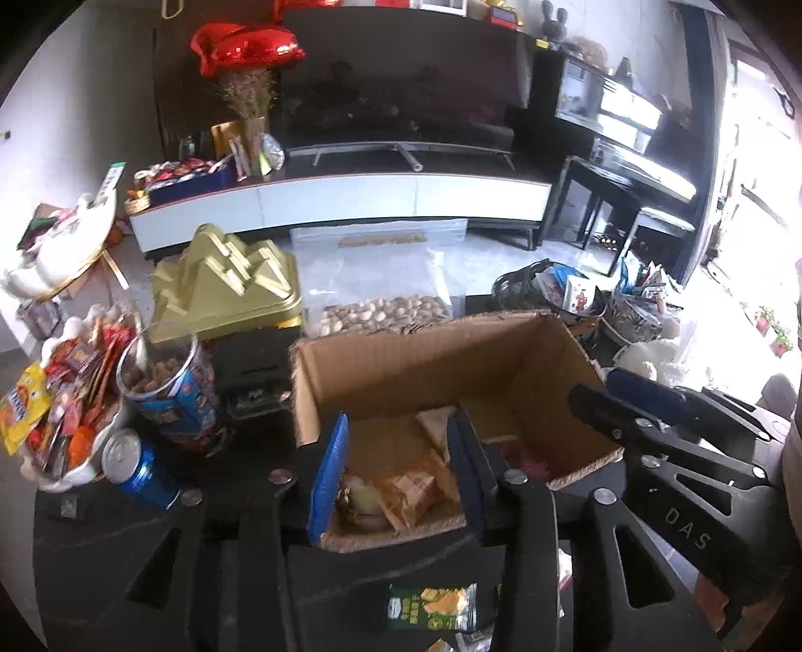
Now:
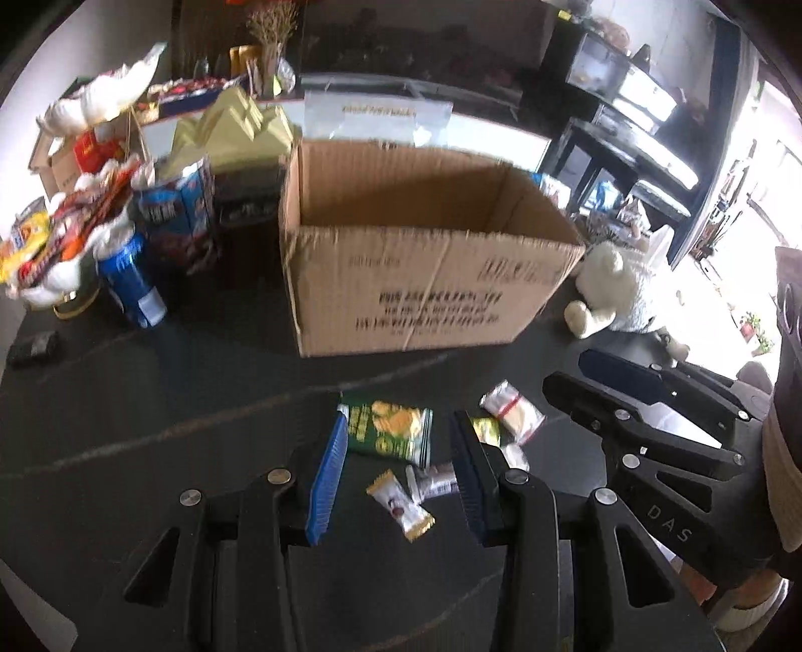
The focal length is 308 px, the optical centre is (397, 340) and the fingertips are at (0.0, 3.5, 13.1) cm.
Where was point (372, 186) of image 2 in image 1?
[394, 370]
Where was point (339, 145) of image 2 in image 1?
[349, 341]
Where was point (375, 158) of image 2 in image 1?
[393, 345]
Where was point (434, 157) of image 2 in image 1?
[461, 330]
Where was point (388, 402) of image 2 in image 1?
[435, 588]
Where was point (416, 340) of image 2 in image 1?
[453, 519]
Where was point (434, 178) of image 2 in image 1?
[462, 349]
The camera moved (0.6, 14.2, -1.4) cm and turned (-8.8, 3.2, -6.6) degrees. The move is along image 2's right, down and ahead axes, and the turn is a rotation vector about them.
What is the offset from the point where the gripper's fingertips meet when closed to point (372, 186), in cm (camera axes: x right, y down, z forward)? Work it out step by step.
In image 1: (394, 370)
Lens distortion: too large to triangulate
Estimated depth ≈ 29.0 cm
Right of the camera ≈ -2.6 cm
Down from the camera ≈ -15.9 cm
From the fingertips = (right, down, depth) − fingertips = (-2.6, -15.9, 29.0) − (0.0, 3.5, 13.1) = (-2.6, -19.4, 15.9) cm
Is that point where the fingertips would close? no
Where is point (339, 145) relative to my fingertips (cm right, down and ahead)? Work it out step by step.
In image 1: (349, 341)
Lens distortion: too large to triangulate
Estimated depth ≈ 24.4 cm
Right of the camera ≈ -5.4 cm
Down from the camera ≈ -18.4 cm
From the fingertips = (right, down, depth) − fingertips = (-5.4, -18.4, 24.4) − (0.0, 3.5, 13.1) = (-5.4, -21.9, 11.3) cm
Is that point where the fingertips would close? no
